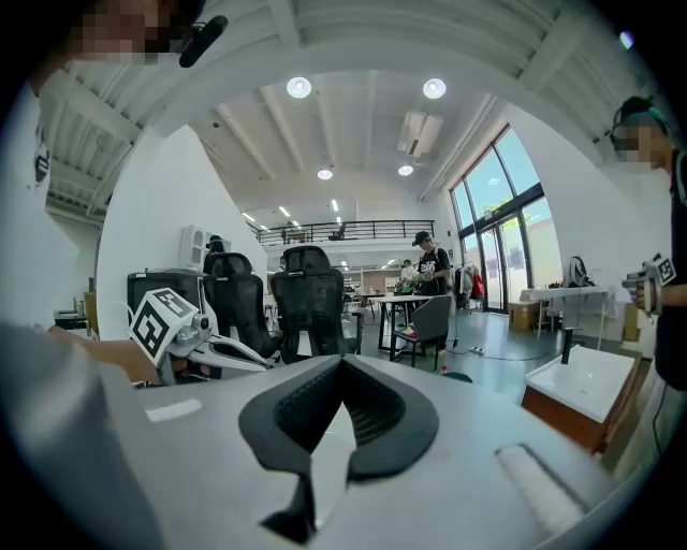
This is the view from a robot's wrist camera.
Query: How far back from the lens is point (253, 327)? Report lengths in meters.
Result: Point (253, 327) sits about 1.0 meters away.
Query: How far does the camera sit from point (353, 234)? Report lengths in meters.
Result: Maybe 6.3 meters.
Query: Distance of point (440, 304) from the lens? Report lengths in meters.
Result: Estimated at 1.3 meters.
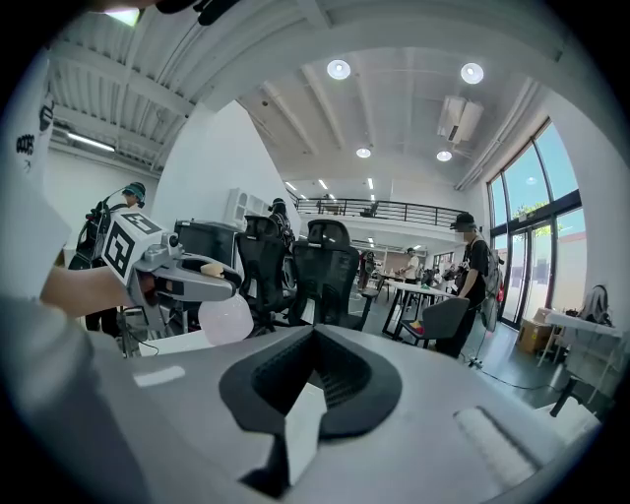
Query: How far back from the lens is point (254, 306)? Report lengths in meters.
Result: Point (254, 306) sits about 1.2 meters away.
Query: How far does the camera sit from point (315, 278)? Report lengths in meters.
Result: Maybe 1.0 meters.
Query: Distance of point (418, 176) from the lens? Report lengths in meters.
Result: Estimated at 4.8 meters.
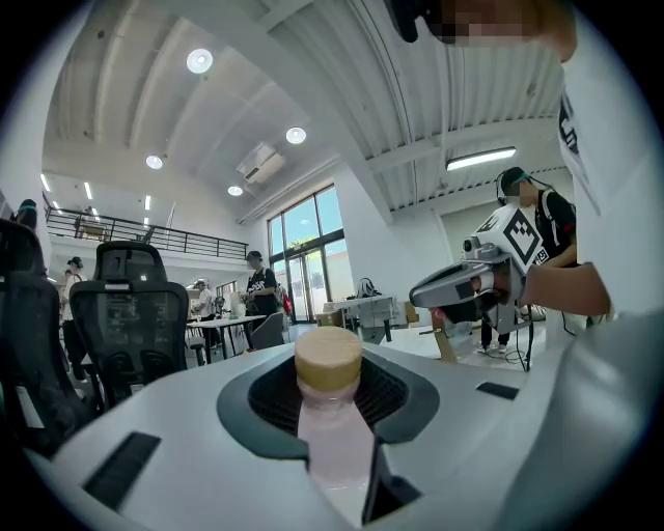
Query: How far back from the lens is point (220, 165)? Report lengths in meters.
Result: Point (220, 165) sits about 4.1 meters away.
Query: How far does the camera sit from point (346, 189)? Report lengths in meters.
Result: Maybe 4.2 meters.
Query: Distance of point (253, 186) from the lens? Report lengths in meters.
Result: Estimated at 5.1 meters.
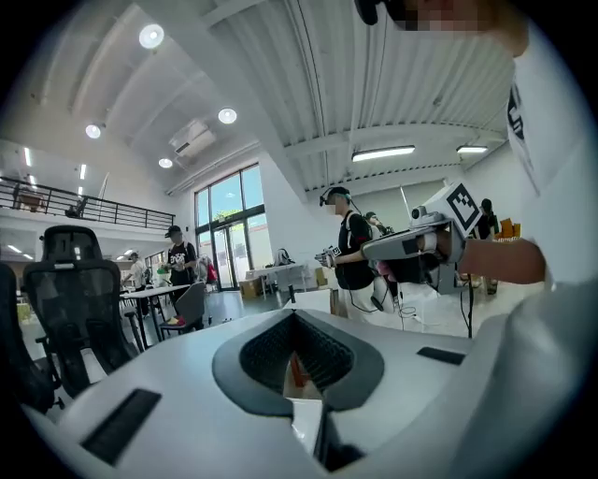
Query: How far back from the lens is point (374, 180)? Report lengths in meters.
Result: Point (374, 180) sits about 3.5 meters away.
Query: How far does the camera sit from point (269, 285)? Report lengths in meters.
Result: Maybe 3.7 meters.
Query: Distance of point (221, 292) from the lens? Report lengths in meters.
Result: Estimated at 4.4 meters.
